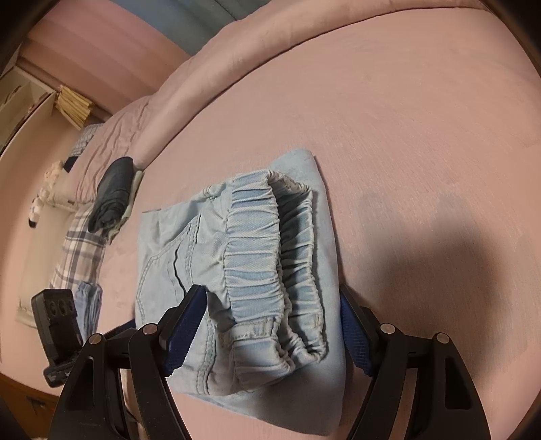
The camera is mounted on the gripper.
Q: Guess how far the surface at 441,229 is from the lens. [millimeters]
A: Around 79 mm.
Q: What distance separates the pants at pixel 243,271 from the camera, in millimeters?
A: Around 98 mm.
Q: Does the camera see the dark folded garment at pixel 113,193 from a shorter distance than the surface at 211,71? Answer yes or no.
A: No.
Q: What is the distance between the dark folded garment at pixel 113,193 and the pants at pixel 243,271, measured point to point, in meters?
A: Around 0.575 m.
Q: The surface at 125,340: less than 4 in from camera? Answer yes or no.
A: Yes.
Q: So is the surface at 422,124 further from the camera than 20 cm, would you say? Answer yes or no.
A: No.
